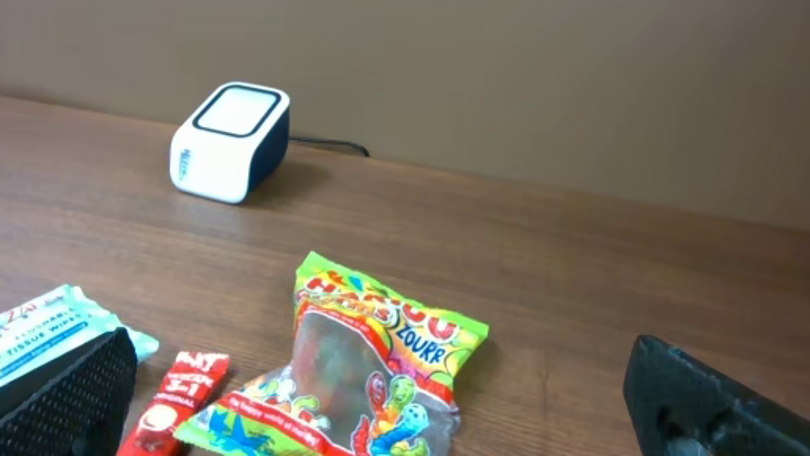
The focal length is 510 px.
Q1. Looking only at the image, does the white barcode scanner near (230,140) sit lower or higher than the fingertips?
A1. higher

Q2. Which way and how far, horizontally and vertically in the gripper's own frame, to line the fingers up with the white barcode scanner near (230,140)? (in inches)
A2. left: 5.9, down: 4.2

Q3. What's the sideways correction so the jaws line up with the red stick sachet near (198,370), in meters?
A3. left: 0.111

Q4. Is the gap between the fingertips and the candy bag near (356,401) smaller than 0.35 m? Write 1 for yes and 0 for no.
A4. 1

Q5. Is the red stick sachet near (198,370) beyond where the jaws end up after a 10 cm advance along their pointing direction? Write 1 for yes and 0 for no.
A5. 1

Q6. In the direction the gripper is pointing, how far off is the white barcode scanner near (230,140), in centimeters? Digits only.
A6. 39.0

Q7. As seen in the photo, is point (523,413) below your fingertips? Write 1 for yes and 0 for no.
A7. 1

